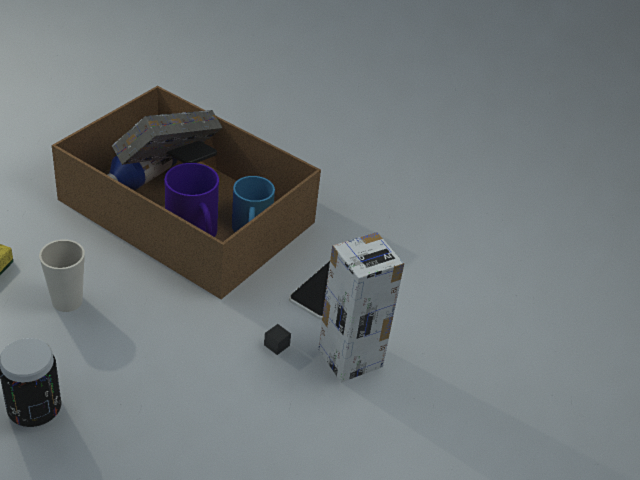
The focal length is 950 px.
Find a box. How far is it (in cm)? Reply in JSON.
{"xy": [359, 305], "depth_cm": 133.6}
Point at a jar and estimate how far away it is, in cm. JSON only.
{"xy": [30, 382], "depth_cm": 126.6}
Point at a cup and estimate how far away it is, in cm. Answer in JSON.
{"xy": [64, 279], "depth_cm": 143.9}
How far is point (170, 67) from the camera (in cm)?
205.9
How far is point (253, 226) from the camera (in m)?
1.52
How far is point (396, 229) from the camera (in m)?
1.72
